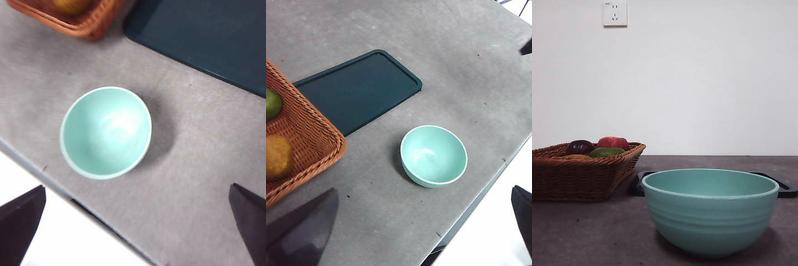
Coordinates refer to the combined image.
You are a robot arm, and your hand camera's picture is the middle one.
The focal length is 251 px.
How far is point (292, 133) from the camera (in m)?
0.442
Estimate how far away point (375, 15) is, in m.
0.743
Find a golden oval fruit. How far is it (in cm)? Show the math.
Location: (270, 157)
Edges: (271, 135), (271, 180)
Span in the image = 180 - 135 = 45 px
True span ≈ 6.8 cm
Distance from the camera = focal length × true span / span in the image = 251 × 6.8 / 45 = 37.9 cm
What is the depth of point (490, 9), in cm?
94.9
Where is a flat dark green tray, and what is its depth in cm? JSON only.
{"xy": [358, 88], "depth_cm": 55.0}
